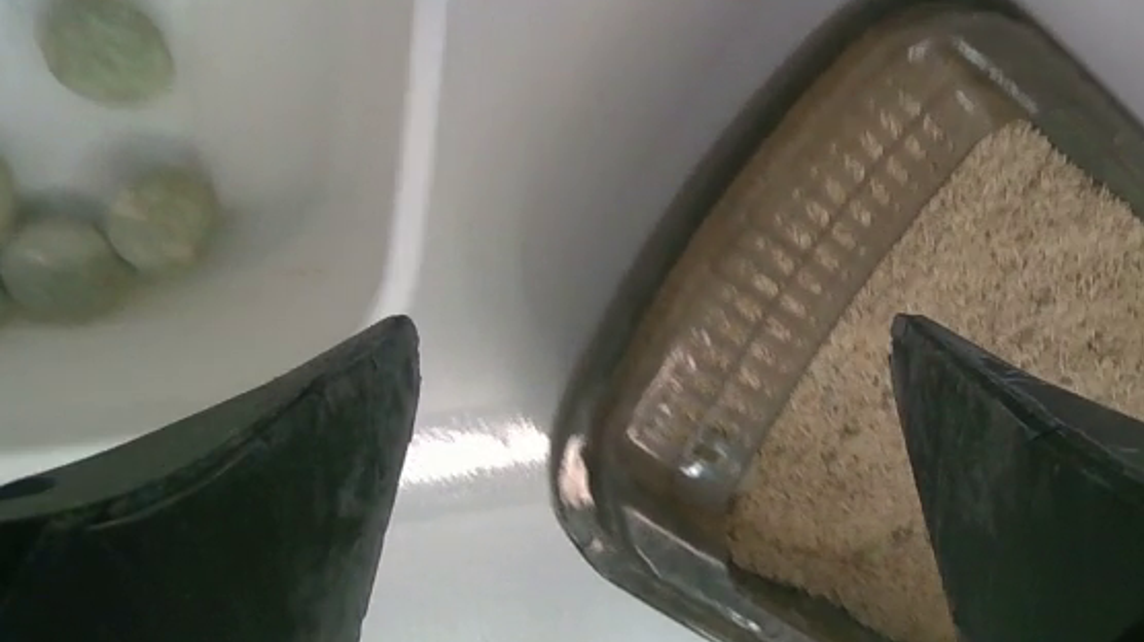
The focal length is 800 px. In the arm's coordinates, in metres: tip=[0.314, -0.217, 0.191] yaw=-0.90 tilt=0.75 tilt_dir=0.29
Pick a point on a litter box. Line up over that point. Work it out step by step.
Litter box: pixel (684, 381)
Where the gripper would land: (513, 207)
Error right in the image ≈ 0.044 m
Error up in the image ≈ -0.051 m
Image right, in the arm's axes = (cos(yaw), sin(yaw)) = (cos(-0.90), sin(-0.90)) = (0.622, -0.783)
Image up, in the arm's axes = (-sin(yaw), cos(yaw)) = (0.783, 0.622)
Move = error right × image right + error up × image up = 0.044 × (0.622, -0.783) + (-0.051) × (0.783, 0.622) = (-0.013, -0.066) m
Target = tip + move = (0.314, -0.217) + (-0.013, -0.066) = (0.301, -0.283) m
Distance to move = √((-0.013)² + (-0.066)²) = 0.067 m
Already lined up (within 0.02 m)? 0.067 ≥ 0.02, so no
